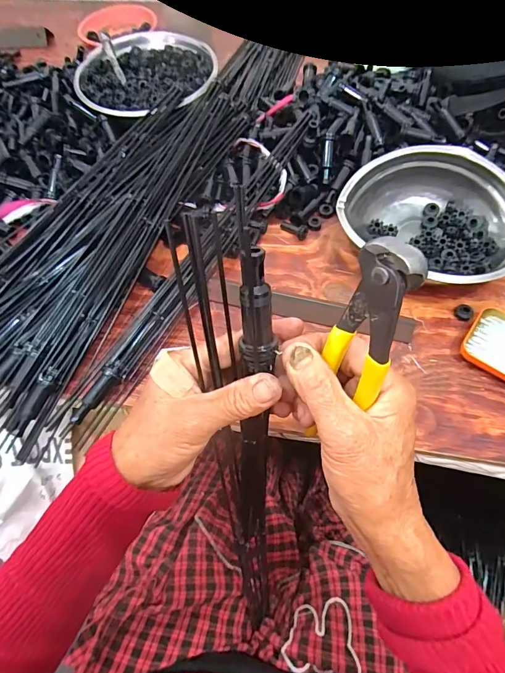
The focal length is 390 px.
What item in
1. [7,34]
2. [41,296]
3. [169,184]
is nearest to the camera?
[41,296]

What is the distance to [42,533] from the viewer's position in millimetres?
261

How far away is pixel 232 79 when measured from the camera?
0.72 metres

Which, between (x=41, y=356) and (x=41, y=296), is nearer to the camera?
(x=41, y=356)

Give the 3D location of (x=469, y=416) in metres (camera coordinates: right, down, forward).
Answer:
(0.226, 0.083, 0.409)

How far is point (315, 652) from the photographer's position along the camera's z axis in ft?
1.41

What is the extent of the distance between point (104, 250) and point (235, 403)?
1.118 ft

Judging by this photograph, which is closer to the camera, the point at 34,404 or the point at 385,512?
the point at 385,512

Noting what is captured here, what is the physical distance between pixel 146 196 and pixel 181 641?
51.9 cm

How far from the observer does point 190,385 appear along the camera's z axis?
25.3cm

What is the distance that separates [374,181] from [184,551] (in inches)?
19.92

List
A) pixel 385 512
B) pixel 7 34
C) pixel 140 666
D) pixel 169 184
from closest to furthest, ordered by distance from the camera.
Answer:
pixel 385 512
pixel 140 666
pixel 169 184
pixel 7 34

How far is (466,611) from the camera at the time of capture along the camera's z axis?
215 millimetres

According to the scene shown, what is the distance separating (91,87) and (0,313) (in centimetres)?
41.2

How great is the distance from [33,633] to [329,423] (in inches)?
9.80

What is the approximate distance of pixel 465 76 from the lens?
594 mm

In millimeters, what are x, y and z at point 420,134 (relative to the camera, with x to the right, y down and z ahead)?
(234, -282, 549)

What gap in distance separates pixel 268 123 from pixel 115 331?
390 millimetres

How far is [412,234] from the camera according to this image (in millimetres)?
514

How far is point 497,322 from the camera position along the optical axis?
0.46m

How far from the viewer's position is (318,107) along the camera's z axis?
0.59m

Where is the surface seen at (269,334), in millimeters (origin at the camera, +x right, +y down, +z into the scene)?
(10, -1, 237)

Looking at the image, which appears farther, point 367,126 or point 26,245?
point 367,126
